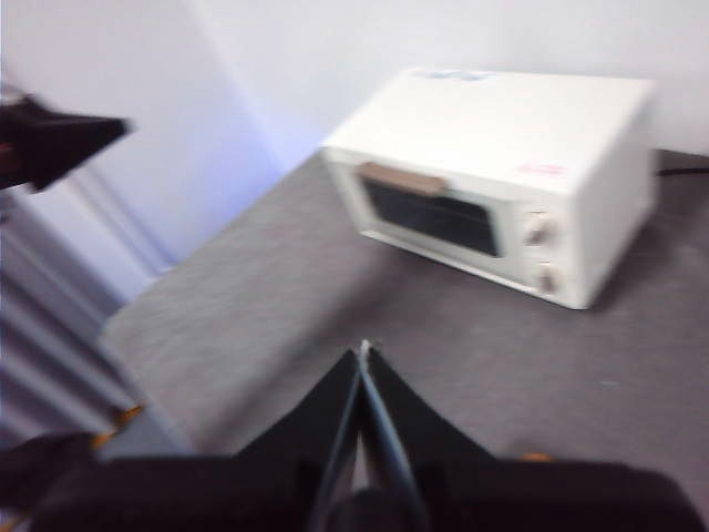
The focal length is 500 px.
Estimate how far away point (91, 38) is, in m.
1.27
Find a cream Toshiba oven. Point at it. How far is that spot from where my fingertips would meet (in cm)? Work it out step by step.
Where the fingertips would meet: at (362, 360), depth: about 13.4 cm
Cream Toshiba oven: at (513, 177), depth: about 50.7 cm
Forward = object depth - fingertip depth = 50.7 - 13.4 = 37.3 cm
Right of the fingertips: about 15.2 cm
Down from the fingertips: about -11.4 cm
Total distance = sqrt(forward^2 + right^2 + down^2) = sqrt(37.3^2 + 15.2^2 + (-11.4)^2) = 41.9 cm
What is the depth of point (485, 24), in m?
0.81
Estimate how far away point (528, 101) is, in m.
0.59
